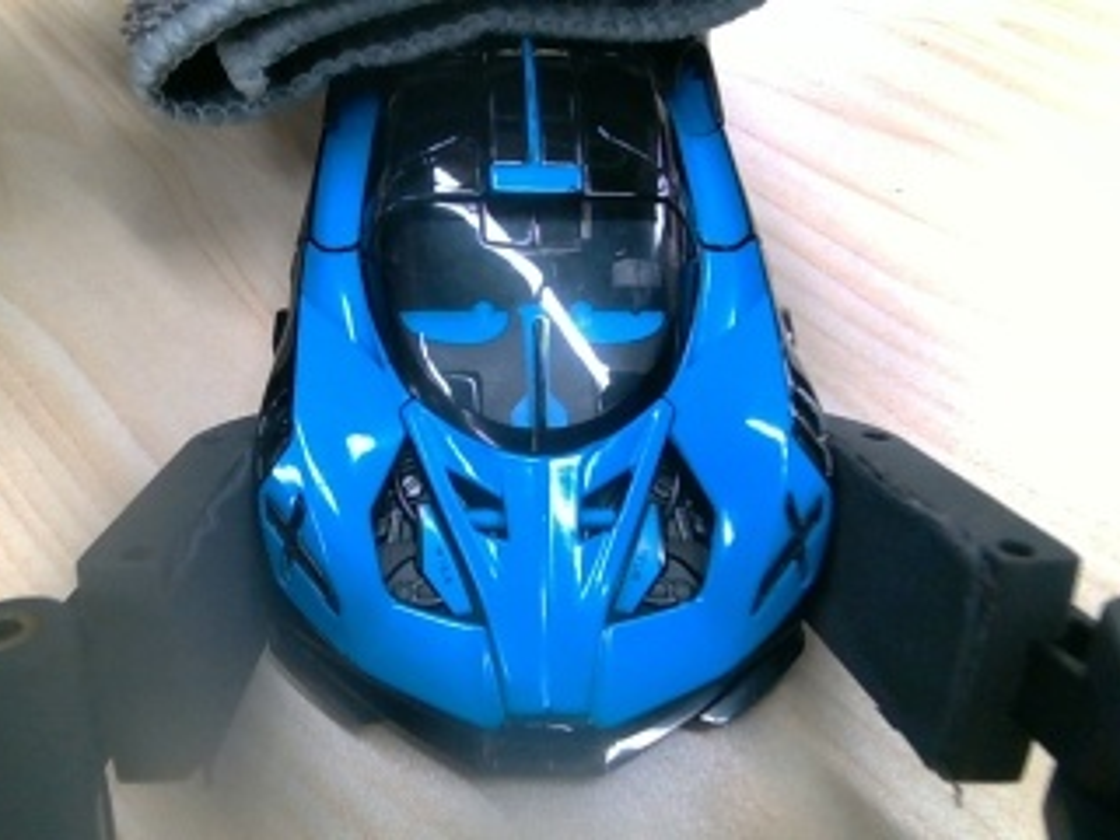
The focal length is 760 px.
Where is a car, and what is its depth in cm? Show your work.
Position in the image: (544, 460)
Endpoints: (264, 404), (817, 404)
Apparent size = 817 - 264 = 553 px
Physical size ≈ 5.8 cm
Distance from the camera = focal length × physical size / apparent size = 760 × 5.8 / 553 = 8.0 cm
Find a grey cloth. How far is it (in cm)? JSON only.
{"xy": [232, 57], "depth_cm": 10.2}
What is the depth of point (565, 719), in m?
0.071
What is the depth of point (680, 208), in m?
0.087
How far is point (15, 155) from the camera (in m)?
0.149
